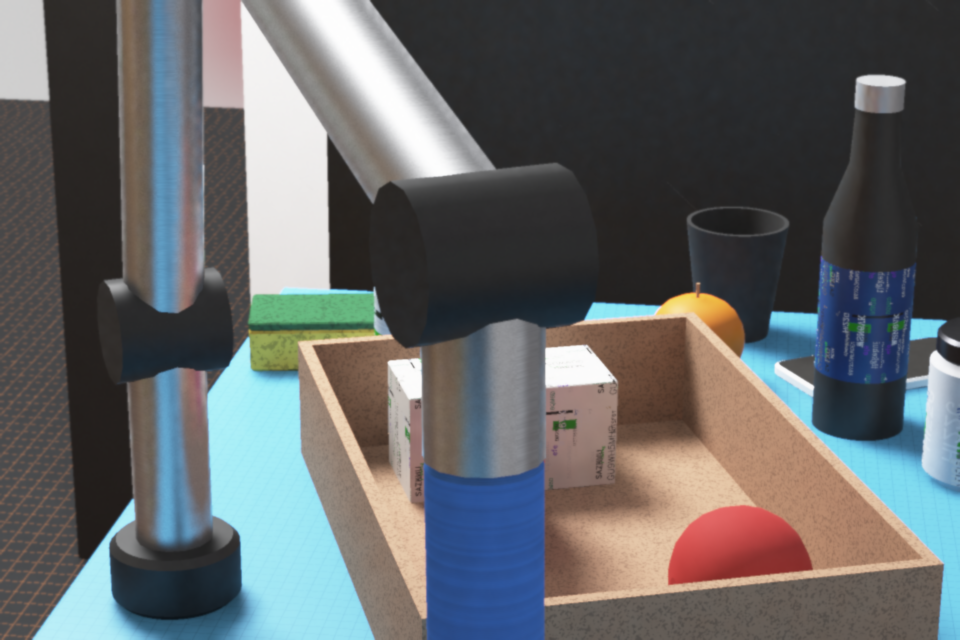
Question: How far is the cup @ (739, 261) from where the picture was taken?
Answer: It's about 151 centimetres away.

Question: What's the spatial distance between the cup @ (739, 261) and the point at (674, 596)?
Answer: Around 55 centimetres, point to point.

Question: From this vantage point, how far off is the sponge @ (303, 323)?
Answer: 147 centimetres or so.

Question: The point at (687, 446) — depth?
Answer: The camera is 135 centimetres from the point at (687, 446).

